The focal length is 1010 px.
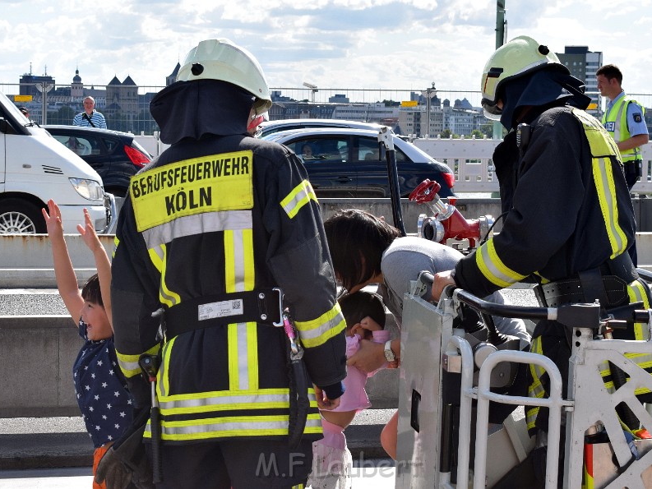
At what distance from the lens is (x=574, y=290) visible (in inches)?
125

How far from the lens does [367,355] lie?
3983 millimetres

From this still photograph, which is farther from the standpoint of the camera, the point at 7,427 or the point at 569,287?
the point at 7,427

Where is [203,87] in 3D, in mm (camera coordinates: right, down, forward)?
(-370, -474, 3053)

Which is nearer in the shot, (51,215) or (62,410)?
(51,215)

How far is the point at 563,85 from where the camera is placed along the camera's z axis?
338 centimetres

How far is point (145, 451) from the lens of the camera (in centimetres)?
307

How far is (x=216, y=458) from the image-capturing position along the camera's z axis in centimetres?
299

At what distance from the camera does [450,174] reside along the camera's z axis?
1629 centimetres

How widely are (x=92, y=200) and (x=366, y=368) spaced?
8199 mm

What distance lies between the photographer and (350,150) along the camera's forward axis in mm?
16450

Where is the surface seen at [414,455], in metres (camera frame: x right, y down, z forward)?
(0.29, 0.69, 3.29)

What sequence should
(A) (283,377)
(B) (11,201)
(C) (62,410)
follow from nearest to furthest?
(A) (283,377) < (C) (62,410) < (B) (11,201)

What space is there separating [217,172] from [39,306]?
696 centimetres

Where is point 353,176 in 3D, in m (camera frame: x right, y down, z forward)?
(0.44, -1.11, 16.46)

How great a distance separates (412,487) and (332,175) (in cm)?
1324

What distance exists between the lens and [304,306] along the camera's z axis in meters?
2.90

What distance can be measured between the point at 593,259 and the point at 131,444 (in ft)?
5.03

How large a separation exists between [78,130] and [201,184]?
13774mm

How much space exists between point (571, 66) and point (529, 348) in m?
23.9

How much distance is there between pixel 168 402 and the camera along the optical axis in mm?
2943

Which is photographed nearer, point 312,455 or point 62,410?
point 312,455

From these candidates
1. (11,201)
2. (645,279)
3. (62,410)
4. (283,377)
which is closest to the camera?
(283,377)
